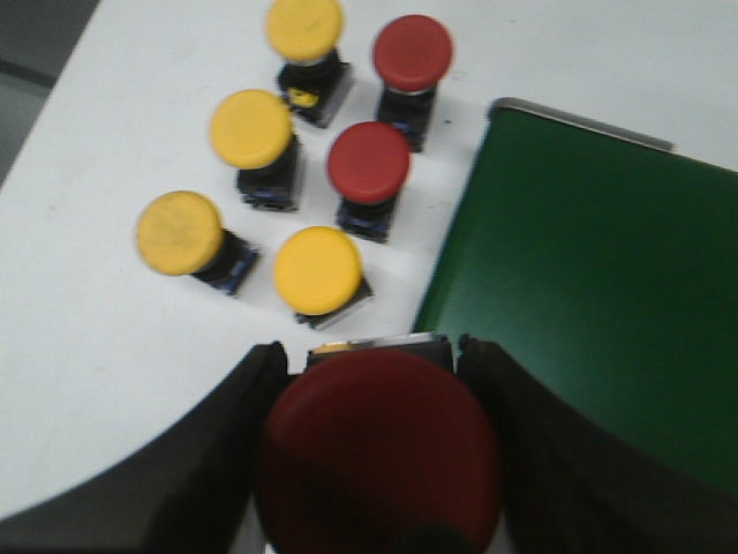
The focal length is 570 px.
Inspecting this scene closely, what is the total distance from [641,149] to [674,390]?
10.3 cm

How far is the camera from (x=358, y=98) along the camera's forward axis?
0.343m

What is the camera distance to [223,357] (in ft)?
1.025

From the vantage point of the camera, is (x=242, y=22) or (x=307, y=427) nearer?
(x=307, y=427)

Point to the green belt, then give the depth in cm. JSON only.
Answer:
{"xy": [587, 290], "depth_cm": 24.2}

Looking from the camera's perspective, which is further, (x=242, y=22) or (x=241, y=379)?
(x=242, y=22)

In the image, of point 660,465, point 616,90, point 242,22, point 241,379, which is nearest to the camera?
point 660,465

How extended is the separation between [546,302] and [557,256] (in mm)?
21

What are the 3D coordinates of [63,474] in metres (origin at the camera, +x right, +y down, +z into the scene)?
(-0.161, 0.116, 0.302)

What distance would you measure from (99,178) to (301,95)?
0.134 meters

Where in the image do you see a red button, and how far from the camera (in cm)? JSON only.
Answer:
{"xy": [378, 449], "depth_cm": 8.3}

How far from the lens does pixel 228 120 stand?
0.261 m

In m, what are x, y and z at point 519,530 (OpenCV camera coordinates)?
(0.021, 0.038, 0.080)

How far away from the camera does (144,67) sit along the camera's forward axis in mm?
354

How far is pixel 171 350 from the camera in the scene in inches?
12.38

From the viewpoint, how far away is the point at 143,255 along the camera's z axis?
25.0 centimetres

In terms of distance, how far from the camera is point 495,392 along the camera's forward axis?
91mm

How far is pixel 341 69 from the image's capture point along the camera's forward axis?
31.7cm

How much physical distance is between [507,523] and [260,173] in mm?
224
